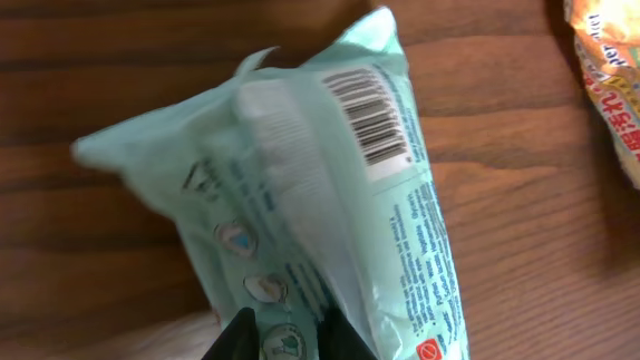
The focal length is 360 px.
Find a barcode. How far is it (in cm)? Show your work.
Location: (356, 87)
Edges: (348, 70), (397, 171)
Span in the image = √((397 - 348)² + (171 - 70)²) = 112 px
Actual span ≈ 2.7 cm
Distance from the camera = focal length · actual span / span in the image = 360 · 2.7 / 112 = 8.7 cm
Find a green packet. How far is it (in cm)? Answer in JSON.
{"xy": [279, 163], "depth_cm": 7.8}
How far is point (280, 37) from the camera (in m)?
0.10
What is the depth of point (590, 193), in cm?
13.7
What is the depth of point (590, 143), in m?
0.13
